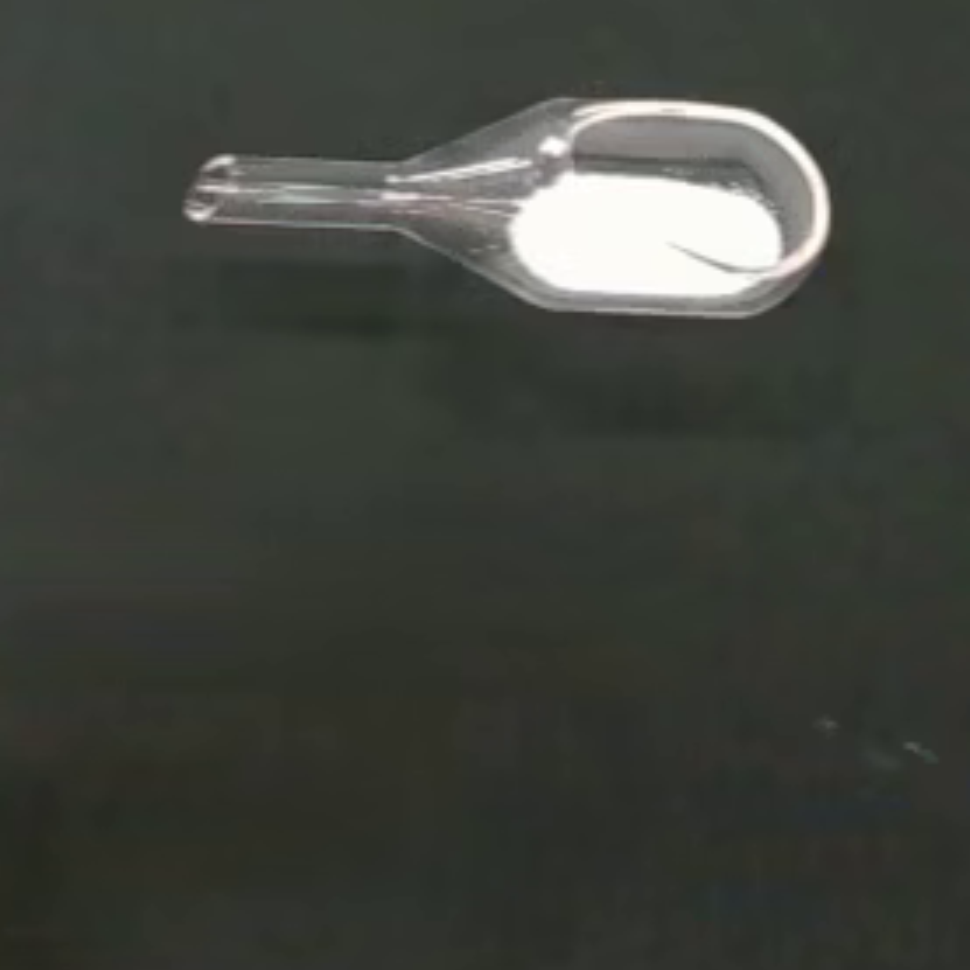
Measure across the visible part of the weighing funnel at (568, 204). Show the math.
Real size: about 10.8 cm
Opposite edges: (191, 190), (828, 214)
Size in the image = sqrt((828 - 191)^2 + (214 - 190)^2) = 637 px
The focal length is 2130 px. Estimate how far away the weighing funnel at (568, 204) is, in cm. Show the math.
Distance from the camera = focal length * real size / size in the image = 2130 * 10.8 / 637 = 36.1 cm
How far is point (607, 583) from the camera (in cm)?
33.6
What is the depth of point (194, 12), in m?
0.392
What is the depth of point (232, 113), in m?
0.380
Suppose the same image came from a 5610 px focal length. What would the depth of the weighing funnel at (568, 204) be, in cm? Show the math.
Distance from the camera = focal length * real size / size in the image = 5610 * 10.8 / 637 = 95.1 cm
